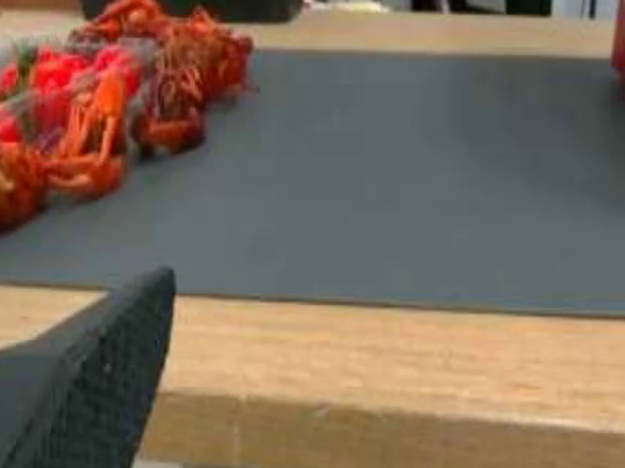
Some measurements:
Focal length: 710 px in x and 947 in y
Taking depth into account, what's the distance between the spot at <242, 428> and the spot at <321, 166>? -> Close to 18.2 cm.
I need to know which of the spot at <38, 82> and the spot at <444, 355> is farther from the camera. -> Farther: the spot at <38, 82>
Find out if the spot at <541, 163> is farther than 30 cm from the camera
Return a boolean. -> True
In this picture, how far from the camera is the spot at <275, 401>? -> Looks like 21.7 cm.
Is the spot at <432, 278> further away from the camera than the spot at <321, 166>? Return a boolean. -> False
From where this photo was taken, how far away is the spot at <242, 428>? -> It's roughly 22.2 cm from the lens.
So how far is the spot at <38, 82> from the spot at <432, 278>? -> The distance is about 27.4 cm.
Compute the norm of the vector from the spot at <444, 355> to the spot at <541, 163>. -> Roughly 17.7 cm.
